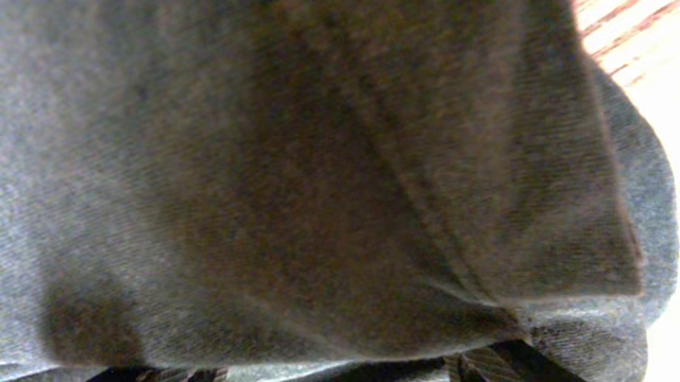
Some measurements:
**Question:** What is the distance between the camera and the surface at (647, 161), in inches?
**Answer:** 2.5

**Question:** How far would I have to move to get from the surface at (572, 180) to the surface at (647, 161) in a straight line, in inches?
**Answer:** 0.7

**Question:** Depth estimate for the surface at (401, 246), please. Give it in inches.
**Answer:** 2.7

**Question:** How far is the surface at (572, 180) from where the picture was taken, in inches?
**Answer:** 2.4

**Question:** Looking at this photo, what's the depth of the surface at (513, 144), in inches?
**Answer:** 2.4

